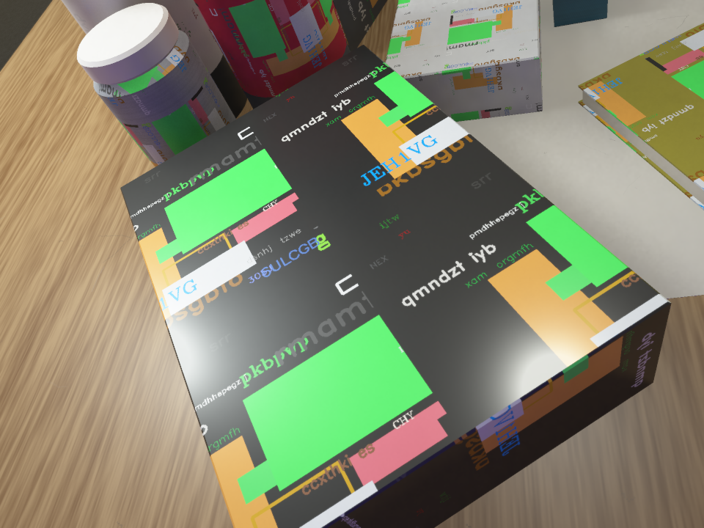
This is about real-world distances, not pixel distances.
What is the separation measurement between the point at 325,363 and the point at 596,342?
9.2cm

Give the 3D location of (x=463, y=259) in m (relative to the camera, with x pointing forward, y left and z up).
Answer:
(0.220, -0.042, 0.002)

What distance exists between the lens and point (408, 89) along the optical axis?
0.29m

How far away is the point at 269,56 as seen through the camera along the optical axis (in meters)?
0.34

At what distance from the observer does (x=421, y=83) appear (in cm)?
33.8

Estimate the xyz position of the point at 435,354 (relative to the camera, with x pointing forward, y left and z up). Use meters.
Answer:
(0.200, -0.029, -0.031)

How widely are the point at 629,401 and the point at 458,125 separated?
0.14m

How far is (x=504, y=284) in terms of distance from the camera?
208 millimetres

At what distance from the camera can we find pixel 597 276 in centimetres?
19.9

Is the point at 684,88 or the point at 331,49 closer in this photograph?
the point at 684,88

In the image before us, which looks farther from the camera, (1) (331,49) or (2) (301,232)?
(1) (331,49)

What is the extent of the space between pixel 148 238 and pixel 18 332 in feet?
0.49

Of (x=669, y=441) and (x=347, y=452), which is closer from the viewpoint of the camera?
(x=347, y=452)

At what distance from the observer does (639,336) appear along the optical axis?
0.632ft

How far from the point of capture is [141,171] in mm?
430

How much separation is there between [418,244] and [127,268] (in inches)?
8.65

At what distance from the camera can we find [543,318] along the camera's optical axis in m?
0.20
